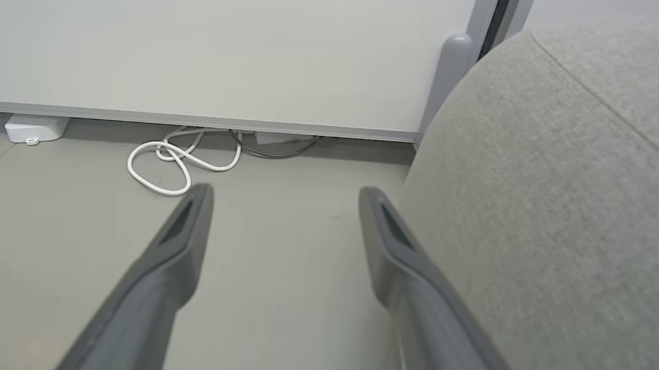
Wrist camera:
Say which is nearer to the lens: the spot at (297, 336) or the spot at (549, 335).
The spot at (549, 335).

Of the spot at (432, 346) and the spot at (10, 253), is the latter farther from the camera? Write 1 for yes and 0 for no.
1

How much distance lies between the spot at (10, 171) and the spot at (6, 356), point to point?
Around 352 millimetres.

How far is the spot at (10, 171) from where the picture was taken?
Around 557 millimetres.

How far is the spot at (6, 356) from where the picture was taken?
Around 348 millimetres.

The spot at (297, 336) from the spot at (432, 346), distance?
Around 382 millimetres.

